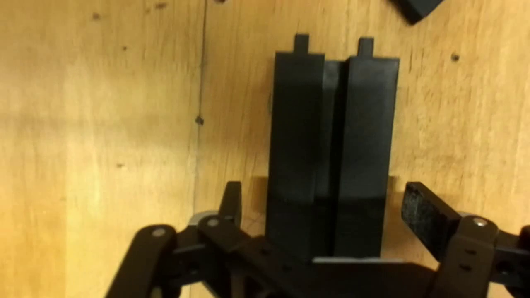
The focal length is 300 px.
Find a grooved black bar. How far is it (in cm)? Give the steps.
Location: (372, 75)
Opposite edges: (343, 147), (389, 151)
Apparent size = sqrt((389 - 343)**2 + (151 - 147)**2) = 46 px
Actual size ~ 2.4 cm
Depth = focal length * actual size / apparent size = 300 * 2.4 / 46 = 15.7 cm
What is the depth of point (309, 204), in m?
0.15
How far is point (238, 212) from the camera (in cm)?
13.5
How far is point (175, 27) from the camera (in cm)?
16.9
